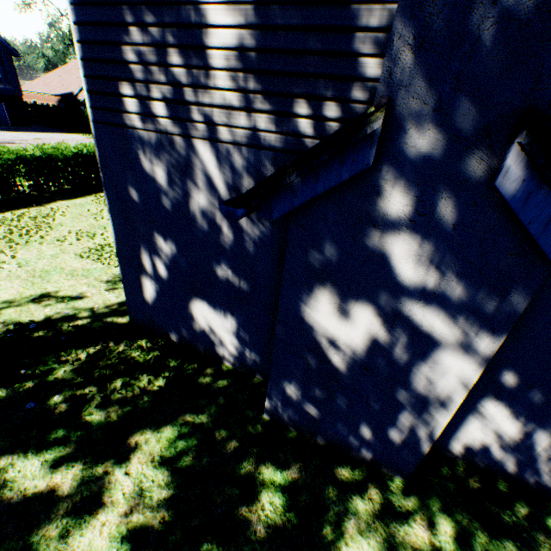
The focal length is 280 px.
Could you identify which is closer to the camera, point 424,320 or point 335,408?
point 424,320

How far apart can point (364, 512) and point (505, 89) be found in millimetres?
4169

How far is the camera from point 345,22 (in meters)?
2.29

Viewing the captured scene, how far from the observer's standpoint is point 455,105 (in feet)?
5.92

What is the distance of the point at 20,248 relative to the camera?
7578mm

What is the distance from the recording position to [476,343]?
2418 mm

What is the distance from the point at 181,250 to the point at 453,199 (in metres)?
3.40

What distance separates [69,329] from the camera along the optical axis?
5.17m

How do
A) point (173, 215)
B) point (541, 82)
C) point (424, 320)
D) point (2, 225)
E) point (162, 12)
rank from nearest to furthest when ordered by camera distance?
1. point (541, 82)
2. point (424, 320)
3. point (162, 12)
4. point (173, 215)
5. point (2, 225)

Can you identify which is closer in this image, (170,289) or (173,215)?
(173,215)

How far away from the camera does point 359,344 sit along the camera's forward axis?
2887mm

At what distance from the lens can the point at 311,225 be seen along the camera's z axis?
253cm

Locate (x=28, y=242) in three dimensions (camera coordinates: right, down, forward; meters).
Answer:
(-7.06, -0.95, 7.88)

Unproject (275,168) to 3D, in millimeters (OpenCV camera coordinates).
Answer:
(5, -1178, 3027)

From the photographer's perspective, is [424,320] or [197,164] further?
[197,164]

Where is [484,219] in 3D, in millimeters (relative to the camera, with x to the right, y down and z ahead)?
(1523, -411, 2010)

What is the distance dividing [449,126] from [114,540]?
185 inches

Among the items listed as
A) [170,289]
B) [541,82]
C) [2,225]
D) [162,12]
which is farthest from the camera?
[2,225]

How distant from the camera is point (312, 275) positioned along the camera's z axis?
9.00ft

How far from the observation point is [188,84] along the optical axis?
3.00 meters

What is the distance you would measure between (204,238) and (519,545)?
5.15m

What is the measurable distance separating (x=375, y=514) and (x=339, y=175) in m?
3.74

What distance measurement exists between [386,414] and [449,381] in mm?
844
